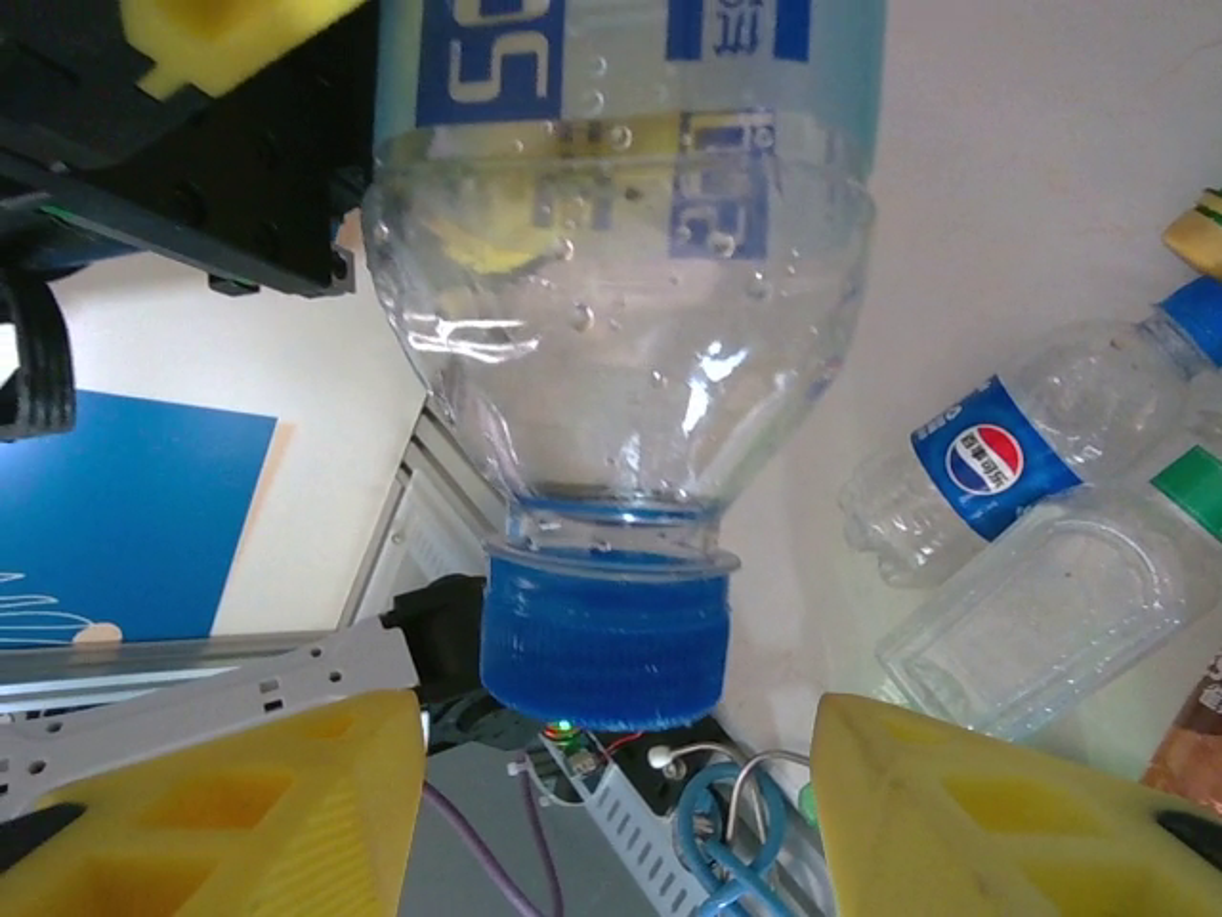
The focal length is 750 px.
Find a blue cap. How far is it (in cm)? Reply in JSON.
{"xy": [608, 644], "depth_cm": 8.7}
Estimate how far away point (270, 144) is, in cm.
11.8
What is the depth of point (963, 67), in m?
0.361
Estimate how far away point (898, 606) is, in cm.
35.6
